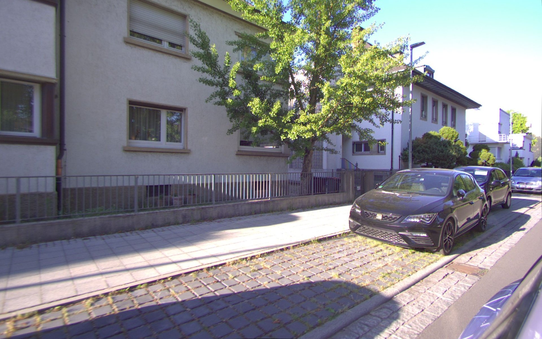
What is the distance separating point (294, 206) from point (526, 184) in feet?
51.8

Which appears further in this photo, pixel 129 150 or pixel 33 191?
pixel 129 150

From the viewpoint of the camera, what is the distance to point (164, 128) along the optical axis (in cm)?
926

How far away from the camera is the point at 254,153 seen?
11.3m

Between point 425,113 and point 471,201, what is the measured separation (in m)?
20.1

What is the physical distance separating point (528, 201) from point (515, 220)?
542 centimetres

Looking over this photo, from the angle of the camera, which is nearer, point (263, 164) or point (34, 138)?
point (34, 138)

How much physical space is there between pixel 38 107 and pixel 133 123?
266 centimetres

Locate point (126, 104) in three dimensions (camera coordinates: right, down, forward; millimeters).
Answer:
(-4187, -1770, 8317)

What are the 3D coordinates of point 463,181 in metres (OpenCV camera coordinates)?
(4.06, 0.30, 5.79)

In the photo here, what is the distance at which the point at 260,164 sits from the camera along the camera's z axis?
1164cm

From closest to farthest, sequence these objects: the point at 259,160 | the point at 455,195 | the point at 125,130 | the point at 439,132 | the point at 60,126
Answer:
1. the point at 455,195
2. the point at 60,126
3. the point at 125,130
4. the point at 259,160
5. the point at 439,132

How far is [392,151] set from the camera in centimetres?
2059

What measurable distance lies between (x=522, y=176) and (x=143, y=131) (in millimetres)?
20348

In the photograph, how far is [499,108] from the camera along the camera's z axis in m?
39.8

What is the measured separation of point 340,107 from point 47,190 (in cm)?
921

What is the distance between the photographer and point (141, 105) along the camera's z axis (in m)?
8.75

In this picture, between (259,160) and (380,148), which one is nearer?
(259,160)

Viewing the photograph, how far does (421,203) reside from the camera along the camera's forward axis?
4.86 metres

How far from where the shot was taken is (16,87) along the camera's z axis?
680 centimetres

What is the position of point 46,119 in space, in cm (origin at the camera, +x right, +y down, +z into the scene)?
(-509, -103, 645)

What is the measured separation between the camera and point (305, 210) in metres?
8.40

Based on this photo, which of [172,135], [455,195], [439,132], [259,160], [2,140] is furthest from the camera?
[439,132]
